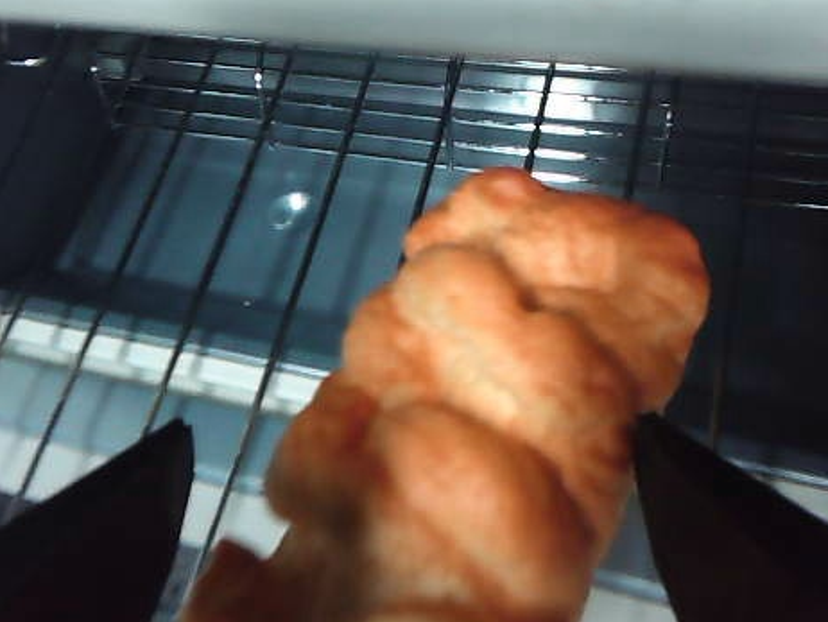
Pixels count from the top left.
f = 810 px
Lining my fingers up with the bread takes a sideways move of 0.005 m right.
